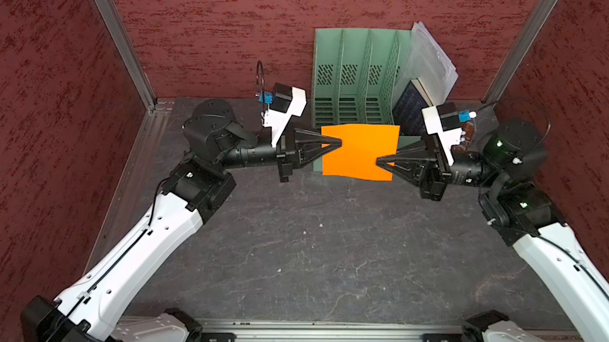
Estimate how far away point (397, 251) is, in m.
0.903
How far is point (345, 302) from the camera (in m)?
0.823
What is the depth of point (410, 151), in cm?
56.2
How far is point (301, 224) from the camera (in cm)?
94.5
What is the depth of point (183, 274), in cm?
86.0
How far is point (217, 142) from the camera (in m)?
0.493
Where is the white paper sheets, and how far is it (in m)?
(424, 60), 1.008 m
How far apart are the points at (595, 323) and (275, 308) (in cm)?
59.9
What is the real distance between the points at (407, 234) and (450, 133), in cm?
49.8
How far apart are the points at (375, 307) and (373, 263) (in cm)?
10.2
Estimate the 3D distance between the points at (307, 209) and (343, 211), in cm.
9.8
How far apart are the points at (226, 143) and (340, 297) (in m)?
0.530
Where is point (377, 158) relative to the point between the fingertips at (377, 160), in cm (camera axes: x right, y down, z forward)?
0.0, -0.3, -0.1
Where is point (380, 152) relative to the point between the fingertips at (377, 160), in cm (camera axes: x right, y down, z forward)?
0.5, -1.2, -0.8
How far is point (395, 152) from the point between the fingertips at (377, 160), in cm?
3.2
